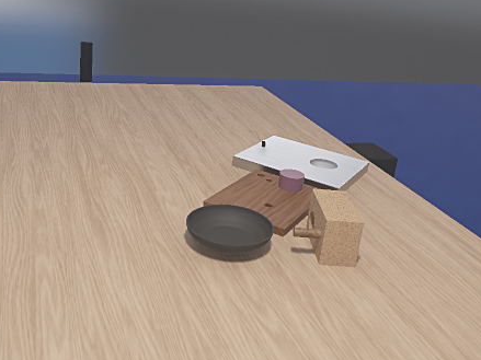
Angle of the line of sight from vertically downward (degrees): 67 degrees
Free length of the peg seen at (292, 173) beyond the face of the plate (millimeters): 16mm
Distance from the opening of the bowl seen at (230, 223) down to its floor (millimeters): 16mm
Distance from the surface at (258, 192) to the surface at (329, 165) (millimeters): 139mm
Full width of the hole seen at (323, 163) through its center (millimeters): 35mm
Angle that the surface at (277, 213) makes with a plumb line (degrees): 90 degrees
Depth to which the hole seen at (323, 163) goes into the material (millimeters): 3mm
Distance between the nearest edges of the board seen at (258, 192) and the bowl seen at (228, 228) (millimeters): 10mm
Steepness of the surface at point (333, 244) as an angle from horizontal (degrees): 90 degrees
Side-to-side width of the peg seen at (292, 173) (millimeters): 28mm
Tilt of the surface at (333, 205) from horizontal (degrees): 0 degrees
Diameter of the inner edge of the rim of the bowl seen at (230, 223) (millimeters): 78mm
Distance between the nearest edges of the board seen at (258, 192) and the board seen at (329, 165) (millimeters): 6mm
